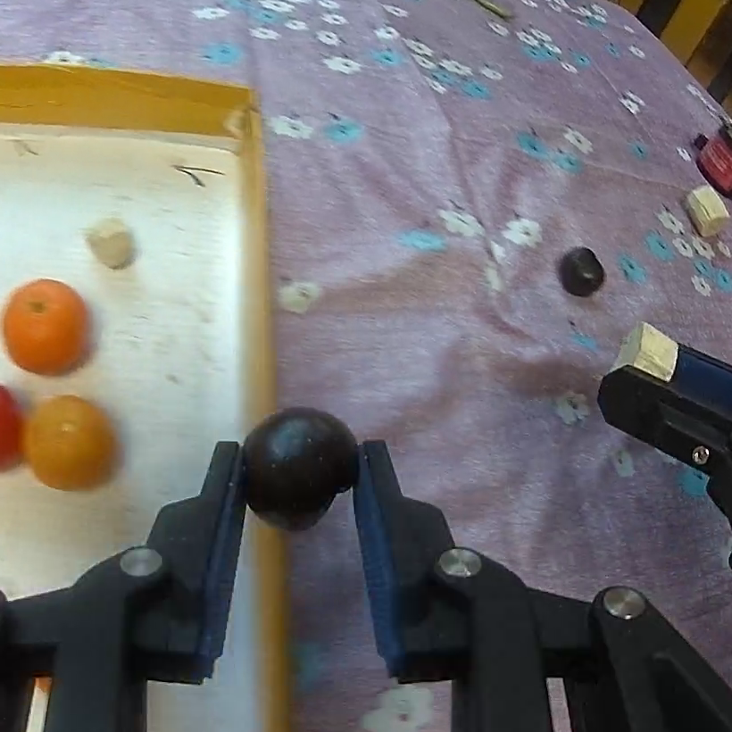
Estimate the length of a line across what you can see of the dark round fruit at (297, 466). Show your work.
Physical size: about 2.3 cm
Edge pixels: (257, 426), (332, 501)
Apparent size = sqrt((332 - 257)^2 + (501 - 426)^2) = 106 px
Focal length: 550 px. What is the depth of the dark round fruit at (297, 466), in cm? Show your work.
Depth = focal length * physical size / apparent size = 550 * 2.3 / 106 = 11.9 cm
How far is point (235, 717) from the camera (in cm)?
14.3
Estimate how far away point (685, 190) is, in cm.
38.0
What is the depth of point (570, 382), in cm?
24.4
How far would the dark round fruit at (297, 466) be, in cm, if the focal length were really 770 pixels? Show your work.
Depth = focal length * physical size / apparent size = 770 * 2.3 / 106 = 16.7 cm
